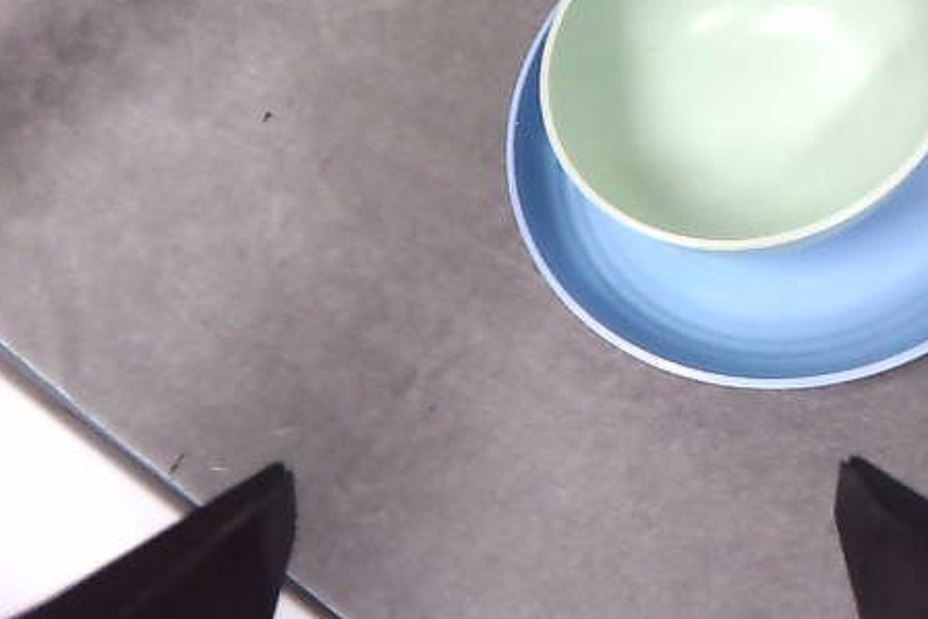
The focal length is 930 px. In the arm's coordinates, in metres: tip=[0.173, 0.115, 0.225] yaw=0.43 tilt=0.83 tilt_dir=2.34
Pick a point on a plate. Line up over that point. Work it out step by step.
Plate: at (860, 301)
Going straight down, the gripper lands at: (784, 596)
Gap right in the image ≈ 0.034 m
Gap up in the image ≈ 0.094 m
Image right, in the arm's axes = (cos(yaw), sin(yaw)) = (cos(0.43), sin(0.43)) = (0.909, 0.417)
Image up, in the arm's axes = (-sin(yaw), cos(yaw)) = (-0.417, 0.909)
Move = gap right × image right + gap up × image up = 0.034 × (0.909, 0.417) + 0.094 × (-0.417, 0.909) = (-0.008, 0.100) m
New position = tip + move = (0.173, 0.115) + (-0.008, 0.100) = (0.165, 0.215) m
Distance to move = √((-0.008)² + 0.100²) = 0.100 m
Already lined up (within 0.02 m)? 0.100 ≥ 0.02, so no
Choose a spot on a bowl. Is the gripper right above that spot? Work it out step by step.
Bowl: at (752, 69)
Going straight down, the gripper lands at: (784, 596)
Gap right in the image ≈ 0.005 m (measured parallel to the ground, though from here the point appears left of the landing spot)
Gap up in the image ≈ 0.191 m
Image right, in the arm's axes = (cos(yaw), sin(yaw)) = (cos(0.43), sin(0.43)) = (0.909, 0.417)
Image up, in the arm's axes = (-sin(yaw), cos(yaw)) = (-0.417, 0.909)
Move = gap right × image right + gap up × image up = 0.005 × (0.909, 0.417) + 0.191 × (-0.417, 0.909) = (-0.075, 0.176) m
New position = tip + move = (0.173, 0.115) + (-0.075, 0.176) = (0.098, 0.291) m
Distance to move = √((-0.075)² + 0.176²) = 0.191 m
Lined up (within 0.02 m)? 0.191 ≥ 0.02, so no
